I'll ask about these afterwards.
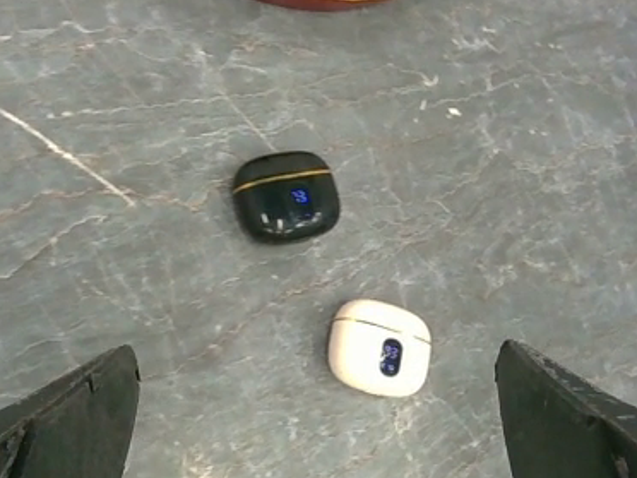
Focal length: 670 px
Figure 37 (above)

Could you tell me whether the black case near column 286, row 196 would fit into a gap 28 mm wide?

No.

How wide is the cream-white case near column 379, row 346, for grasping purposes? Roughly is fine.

53 mm.

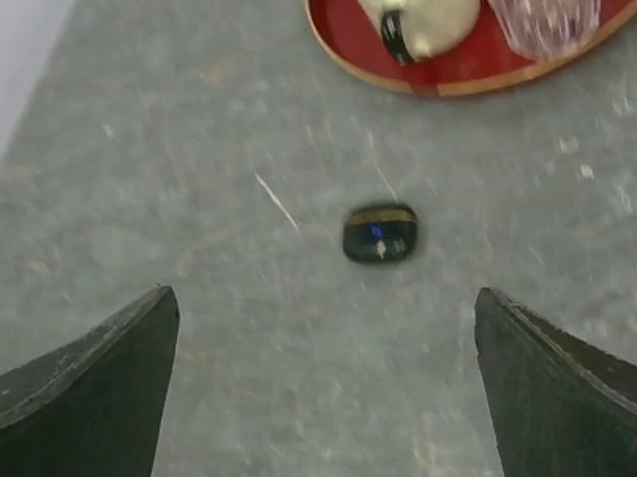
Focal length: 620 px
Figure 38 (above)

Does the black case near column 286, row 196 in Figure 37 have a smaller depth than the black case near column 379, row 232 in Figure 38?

Yes.

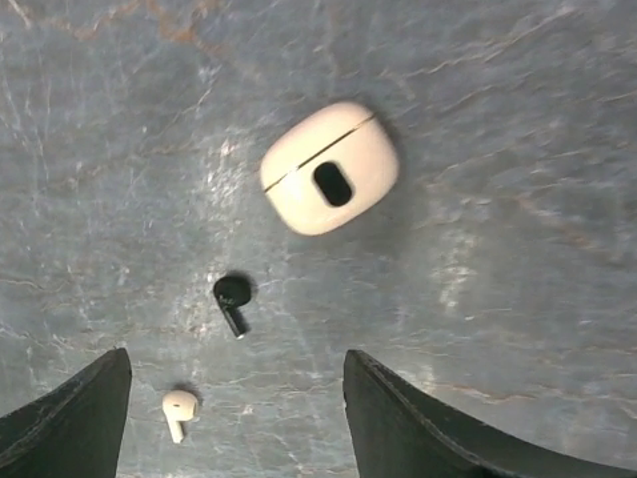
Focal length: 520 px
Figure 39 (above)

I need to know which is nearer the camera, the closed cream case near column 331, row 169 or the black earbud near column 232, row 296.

The closed cream case.

